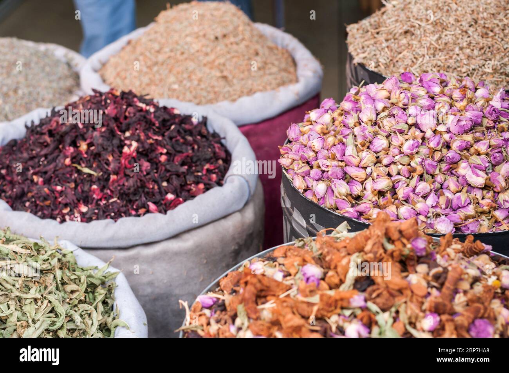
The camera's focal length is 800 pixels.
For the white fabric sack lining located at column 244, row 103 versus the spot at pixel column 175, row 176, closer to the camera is the spot at pixel column 175, row 176.
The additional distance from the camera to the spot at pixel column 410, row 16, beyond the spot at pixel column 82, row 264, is 15 centimeters.
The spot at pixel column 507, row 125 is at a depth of 87 centimeters.
